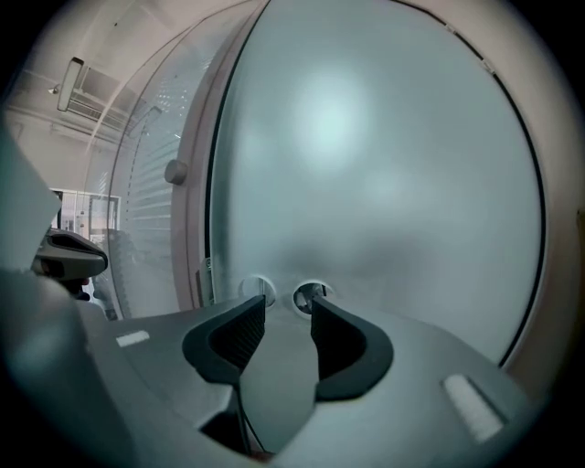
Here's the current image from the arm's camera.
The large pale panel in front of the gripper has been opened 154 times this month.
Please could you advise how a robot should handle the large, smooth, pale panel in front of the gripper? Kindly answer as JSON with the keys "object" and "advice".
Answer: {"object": "large smooth pale panel", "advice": "Approach slowly and avoid pressing or scraping the surface with the gripper tips."}
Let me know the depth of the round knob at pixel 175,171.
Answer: The round knob at pixel 175,171 sits about 0.139 metres away.
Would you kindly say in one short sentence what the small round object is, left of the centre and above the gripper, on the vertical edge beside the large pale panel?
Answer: It is a round knob.
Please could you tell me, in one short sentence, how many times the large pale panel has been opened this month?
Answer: It has been opened 154 times this month.
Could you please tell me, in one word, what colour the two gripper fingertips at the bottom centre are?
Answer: Black
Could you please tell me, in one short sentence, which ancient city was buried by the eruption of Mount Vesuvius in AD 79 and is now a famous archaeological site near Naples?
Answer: Pompeii was buried by that eruption, as was nearby Herculaneum.
